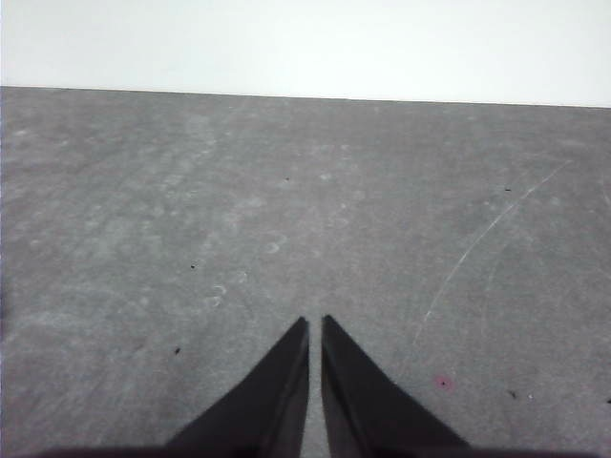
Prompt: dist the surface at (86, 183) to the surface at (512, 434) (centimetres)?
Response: 43.3 cm

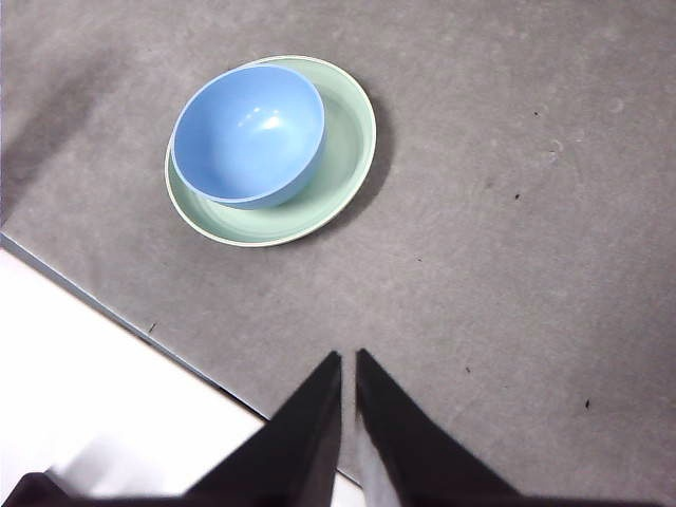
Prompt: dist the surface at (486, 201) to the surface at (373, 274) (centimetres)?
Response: 11.2 cm

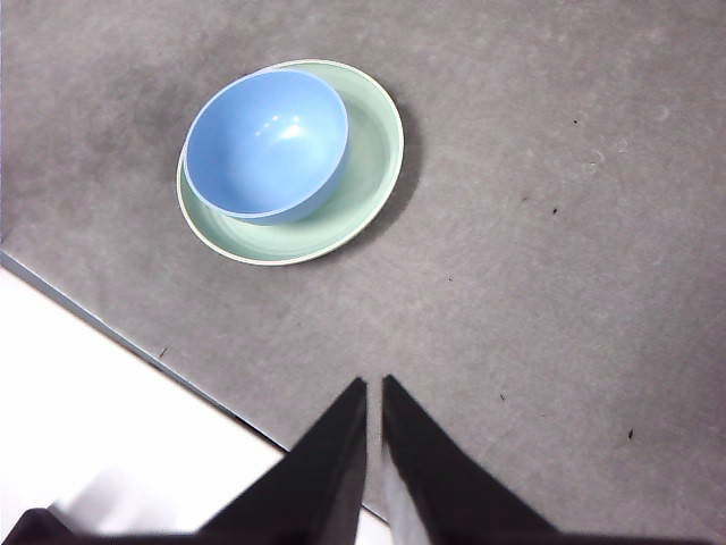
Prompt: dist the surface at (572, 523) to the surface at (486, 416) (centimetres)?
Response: 8.0 cm

